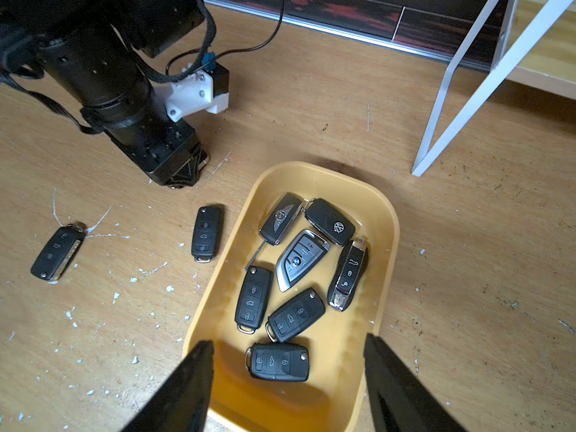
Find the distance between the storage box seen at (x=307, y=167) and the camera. The storage box seen at (x=307, y=167) sits about 28.3 centimetres away.
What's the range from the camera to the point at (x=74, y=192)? That's 35.2 centimetres.
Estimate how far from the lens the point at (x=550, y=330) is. That's 28.0 centimetres.
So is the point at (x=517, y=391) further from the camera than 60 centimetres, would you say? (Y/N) N
